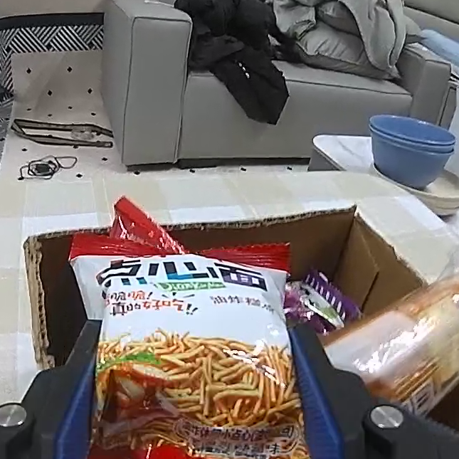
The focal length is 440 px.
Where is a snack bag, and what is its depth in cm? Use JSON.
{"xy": [194, 349], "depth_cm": 10.4}
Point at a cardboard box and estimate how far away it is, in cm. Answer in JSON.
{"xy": [336, 243], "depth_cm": 32.5}
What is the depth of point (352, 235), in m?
0.319
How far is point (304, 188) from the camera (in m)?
0.600
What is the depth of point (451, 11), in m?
2.387
